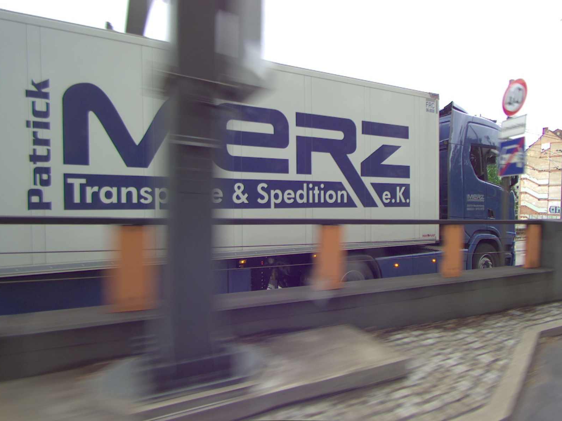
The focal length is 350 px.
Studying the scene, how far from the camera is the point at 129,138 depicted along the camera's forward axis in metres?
4.41

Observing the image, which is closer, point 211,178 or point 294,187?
point 211,178

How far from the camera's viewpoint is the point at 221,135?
2.31m

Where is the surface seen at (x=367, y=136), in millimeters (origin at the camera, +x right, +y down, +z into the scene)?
(1537, -1254, 6084)

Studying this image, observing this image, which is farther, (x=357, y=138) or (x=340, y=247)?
(x=357, y=138)

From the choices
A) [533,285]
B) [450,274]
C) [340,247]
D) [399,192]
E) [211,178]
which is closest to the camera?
[211,178]

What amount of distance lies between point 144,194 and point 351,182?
10.7 feet

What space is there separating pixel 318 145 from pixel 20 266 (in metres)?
4.23

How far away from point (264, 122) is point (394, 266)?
3516 mm

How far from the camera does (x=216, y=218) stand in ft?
7.59

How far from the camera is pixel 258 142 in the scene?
204 inches

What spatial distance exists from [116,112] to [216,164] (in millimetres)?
2739

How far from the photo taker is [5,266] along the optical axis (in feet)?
12.9

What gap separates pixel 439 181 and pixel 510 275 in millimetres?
2534

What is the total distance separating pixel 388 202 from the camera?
248 inches

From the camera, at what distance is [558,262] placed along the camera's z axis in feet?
18.0

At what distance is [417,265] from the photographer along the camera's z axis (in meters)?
6.67

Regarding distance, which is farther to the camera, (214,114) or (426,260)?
(426,260)

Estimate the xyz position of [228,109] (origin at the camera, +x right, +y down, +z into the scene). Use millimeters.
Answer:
(-351, -647, 2331)

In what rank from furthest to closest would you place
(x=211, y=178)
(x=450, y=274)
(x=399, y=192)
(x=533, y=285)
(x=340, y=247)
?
(x=399, y=192), (x=533, y=285), (x=450, y=274), (x=340, y=247), (x=211, y=178)

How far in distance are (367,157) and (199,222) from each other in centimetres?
444

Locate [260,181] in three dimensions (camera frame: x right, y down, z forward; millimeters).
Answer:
(-317, -429, 5258)

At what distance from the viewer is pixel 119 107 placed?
439 centimetres
